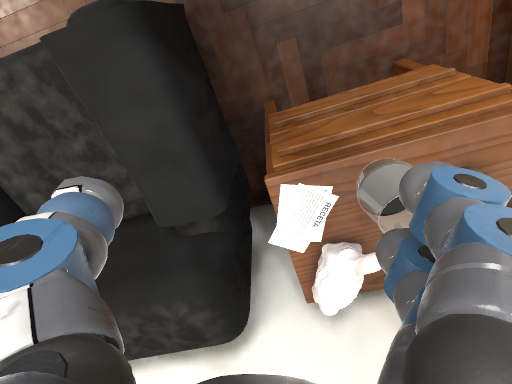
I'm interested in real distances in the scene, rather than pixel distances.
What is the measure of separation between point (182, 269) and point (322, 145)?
16.31 inches

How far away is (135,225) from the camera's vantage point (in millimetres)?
895

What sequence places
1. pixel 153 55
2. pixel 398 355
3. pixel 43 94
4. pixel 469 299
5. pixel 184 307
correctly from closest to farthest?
pixel 469 299 → pixel 398 355 → pixel 153 55 → pixel 184 307 → pixel 43 94

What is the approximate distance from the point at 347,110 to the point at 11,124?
2.798ft

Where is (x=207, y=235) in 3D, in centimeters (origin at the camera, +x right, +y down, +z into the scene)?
(-12.5, 11.2, 73.9)

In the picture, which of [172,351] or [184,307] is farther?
[172,351]

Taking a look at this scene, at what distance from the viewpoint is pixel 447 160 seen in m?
0.547

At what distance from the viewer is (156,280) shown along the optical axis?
656 millimetres

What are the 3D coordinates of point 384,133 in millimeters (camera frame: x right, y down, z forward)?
(250, -114, 560)

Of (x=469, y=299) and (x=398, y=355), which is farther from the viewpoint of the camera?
(x=398, y=355)

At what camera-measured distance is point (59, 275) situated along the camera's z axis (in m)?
0.066

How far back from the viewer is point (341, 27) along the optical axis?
0.970 meters

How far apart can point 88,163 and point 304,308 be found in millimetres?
713

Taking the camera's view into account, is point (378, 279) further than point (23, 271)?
Yes

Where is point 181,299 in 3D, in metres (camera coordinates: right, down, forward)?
(-0.161, 0.233, 0.624)

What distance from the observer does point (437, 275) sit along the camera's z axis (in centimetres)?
6.4

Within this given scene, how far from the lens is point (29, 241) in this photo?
7.3cm

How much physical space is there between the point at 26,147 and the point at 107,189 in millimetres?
876

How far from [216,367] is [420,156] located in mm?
677

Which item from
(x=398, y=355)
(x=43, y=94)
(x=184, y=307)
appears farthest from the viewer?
(x=43, y=94)

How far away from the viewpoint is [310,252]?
67.5 cm

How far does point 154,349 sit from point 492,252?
0.796 meters

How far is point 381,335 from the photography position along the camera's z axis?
66.6 centimetres
